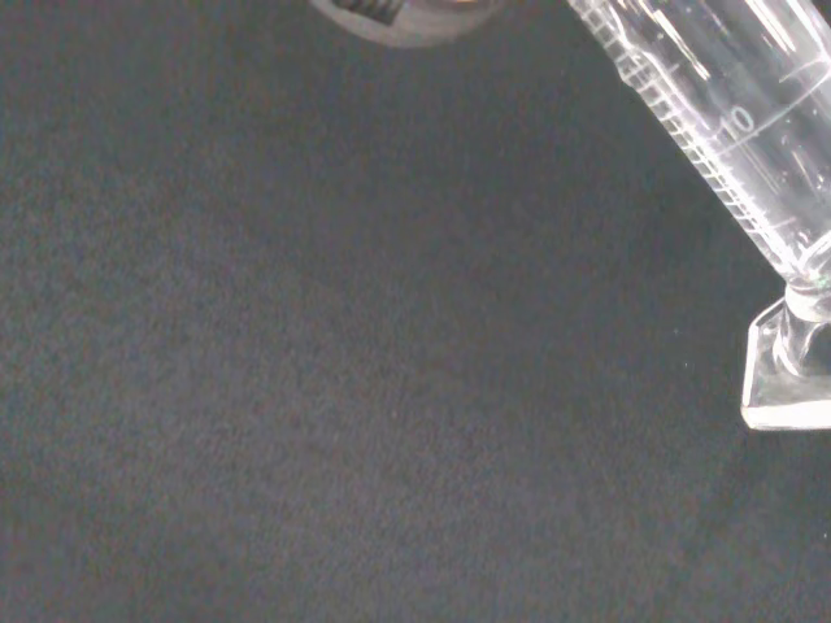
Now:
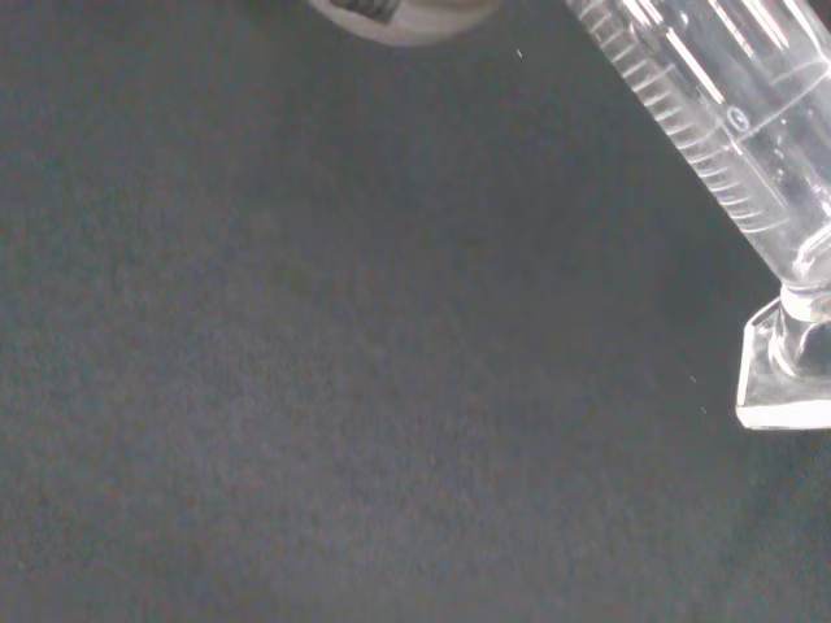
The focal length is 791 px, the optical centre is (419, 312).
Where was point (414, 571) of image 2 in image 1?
[374, 533]
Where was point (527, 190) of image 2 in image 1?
[499, 124]
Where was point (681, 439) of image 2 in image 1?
[658, 395]
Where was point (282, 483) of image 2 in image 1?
[233, 437]
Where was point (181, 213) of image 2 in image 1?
[123, 143]
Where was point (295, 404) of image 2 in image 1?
[247, 353]
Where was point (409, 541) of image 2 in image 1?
[368, 501]
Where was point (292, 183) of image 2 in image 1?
[244, 112]
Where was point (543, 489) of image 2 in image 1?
[511, 447]
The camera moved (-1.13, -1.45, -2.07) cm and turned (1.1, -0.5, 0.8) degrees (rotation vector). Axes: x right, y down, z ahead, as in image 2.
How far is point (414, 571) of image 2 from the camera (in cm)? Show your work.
In image 1: (374, 533)
Lens distortion: small
Corrected for the turn = (374, 533) rotated by (-1.1, 0.5, -0.8) degrees = (384, 550)
Shift in x = 384 − 414 = -30 px
Pixels from centre = 384 − 419 = -35 px
Depth = (focal length × move right − pixels from centre × move ahead) ÷ shift = (791 × (-1.13) − (-35) × (-2.07)) ÷ (-30) = (-893.83 − 72.45) ÷ (-30) = -966.28 ÷ (-30) = 32.2 cm
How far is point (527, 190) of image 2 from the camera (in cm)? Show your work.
In image 1: (499, 124)
Lens distortion: small
Corrected for the turn = (499, 124) rotated by (-1.1, 0.5, -0.8) degrees = (503, 139)
Shift in y = 139 − 190 = -51 px
Pixels from centre = 139 − 312 = -173 px
Depth = (focal length × move down − pixels from centre × move ahead) ÷ shift = (791 × (-1.45) − (-173) × (-2.07)) ÷ (-51) = (-1146.95 − 358.11) ÷ (-51) = -1505.06 ÷ (-51) = 29.5 cm
